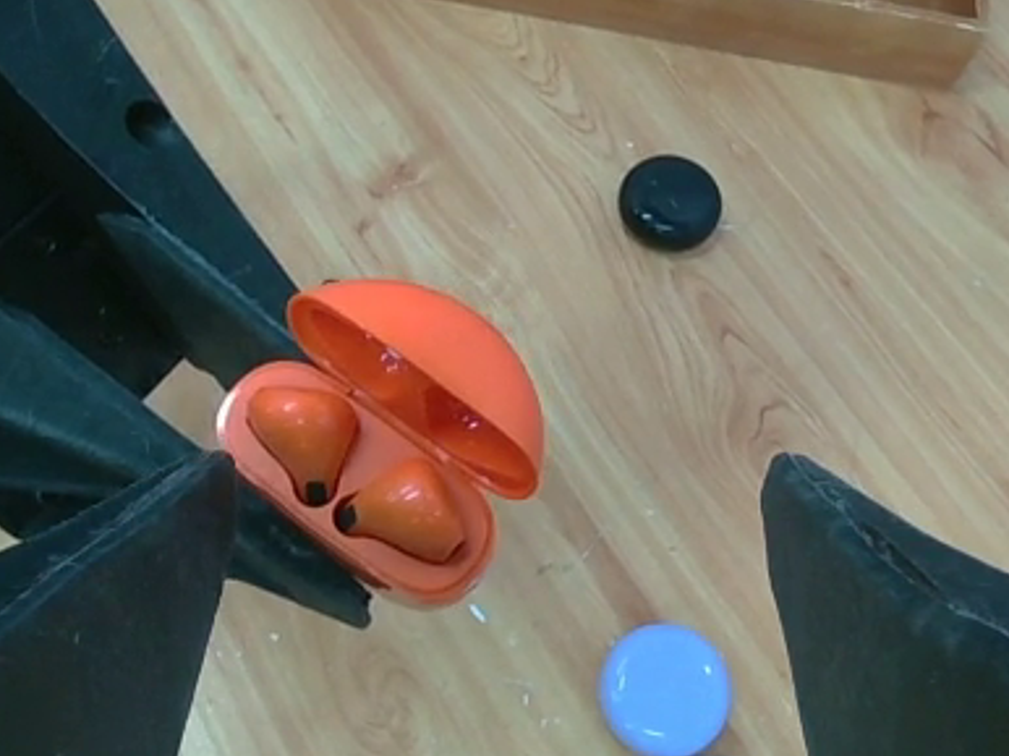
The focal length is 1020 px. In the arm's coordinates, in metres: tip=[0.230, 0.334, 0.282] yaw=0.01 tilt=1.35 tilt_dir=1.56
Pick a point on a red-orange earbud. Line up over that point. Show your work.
Red-orange earbud: pixel (307, 425)
Spot straight below the gripper: (493, 500)
Gap right in the image ≈ -0.029 m
Gap up in the image ≈ 0.009 m
Image right, in the arm's axes = (cos(yaw), sin(yaw)) = (cos(0.01), sin(0.01)) = (1.000, 0.010)
Image up, in the arm's axes = (-sin(yaw), cos(yaw)) = (-0.010, 1.000)
Move = gap right · image right + gap up · image up = -0.029 · (1.000, 0.010) + 0.009 · (-0.010, 1.000) = (-0.029, 0.009) m
New position = tip + move = (0.230, 0.334) + (-0.029, 0.009) = (0.201, 0.343) m
Length of the move = √((-0.029)² + 0.009²) = 0.030 m
Lined up already (within 0.02 m)? 0.030 ≥ 0.02, so no
